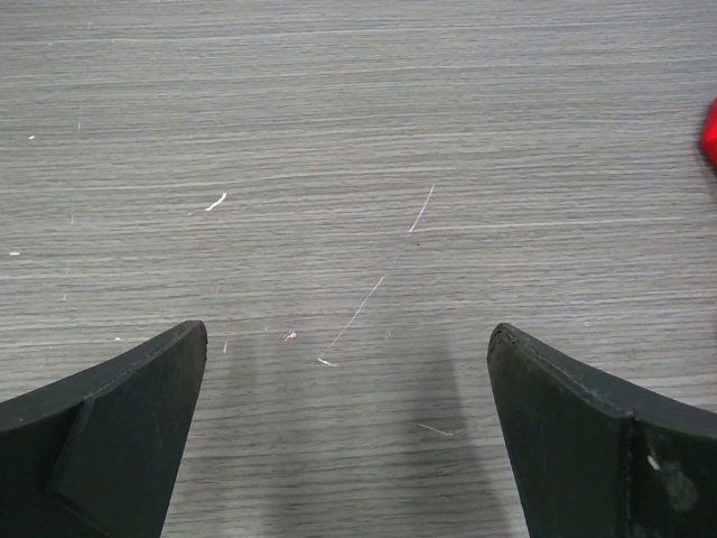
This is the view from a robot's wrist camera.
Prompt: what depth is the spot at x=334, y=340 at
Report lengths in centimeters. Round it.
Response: approximately 19cm

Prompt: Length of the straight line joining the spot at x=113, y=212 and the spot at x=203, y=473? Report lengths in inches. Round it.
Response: approximately 5in

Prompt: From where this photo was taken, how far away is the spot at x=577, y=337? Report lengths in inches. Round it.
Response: approximately 8in

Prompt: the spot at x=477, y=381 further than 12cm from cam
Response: yes

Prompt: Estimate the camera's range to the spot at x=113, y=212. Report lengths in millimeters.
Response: approximately 214mm

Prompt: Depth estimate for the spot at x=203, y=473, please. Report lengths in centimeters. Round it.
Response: approximately 17cm

